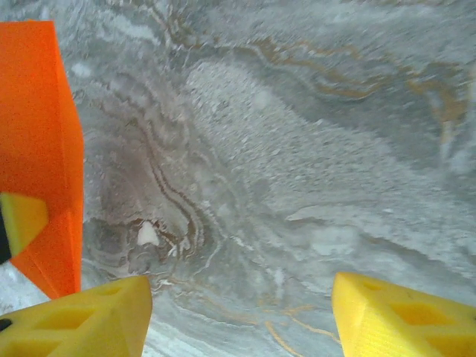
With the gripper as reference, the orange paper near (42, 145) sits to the left.
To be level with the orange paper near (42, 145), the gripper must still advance 4.0 inches.
